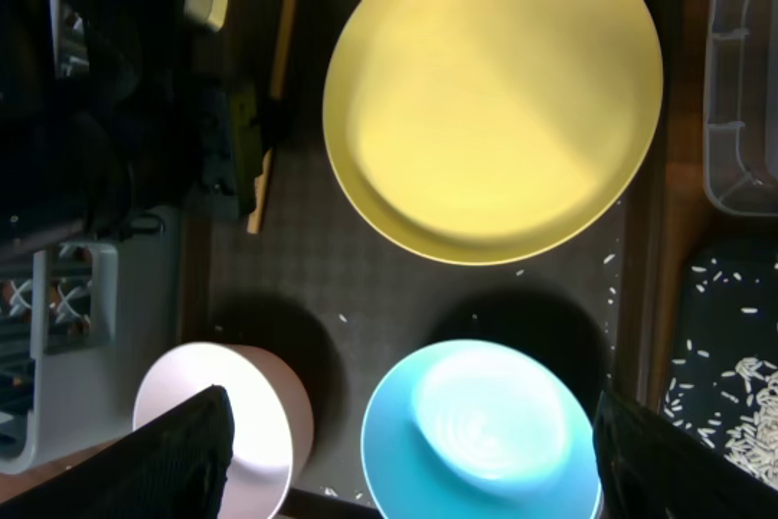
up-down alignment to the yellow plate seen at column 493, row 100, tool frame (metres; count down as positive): -0.042
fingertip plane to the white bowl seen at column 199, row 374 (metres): 0.177
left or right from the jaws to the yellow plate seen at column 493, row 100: right
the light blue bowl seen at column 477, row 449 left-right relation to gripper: right
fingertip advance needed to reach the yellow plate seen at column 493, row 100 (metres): 0.213
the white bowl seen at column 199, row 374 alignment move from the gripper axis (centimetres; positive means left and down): +14.0, +12.8
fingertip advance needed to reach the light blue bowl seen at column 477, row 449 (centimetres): 13.2
